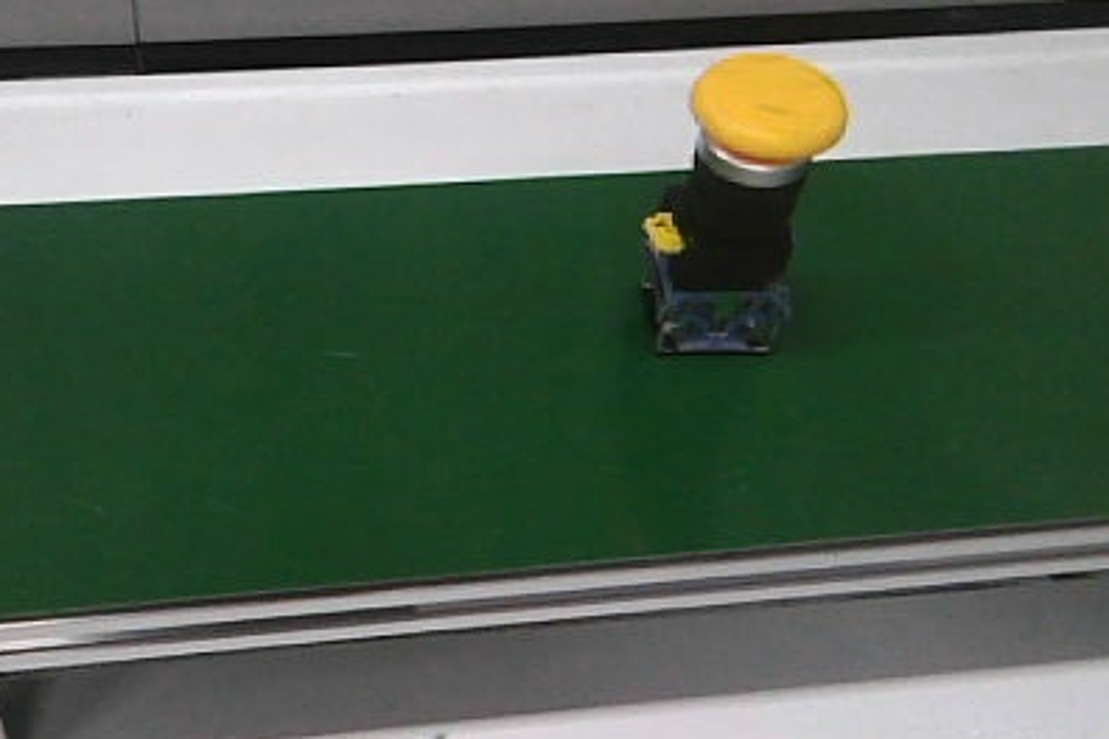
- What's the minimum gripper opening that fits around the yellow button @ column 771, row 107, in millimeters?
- 38 mm
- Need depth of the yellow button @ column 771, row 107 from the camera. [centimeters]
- 33.9 cm
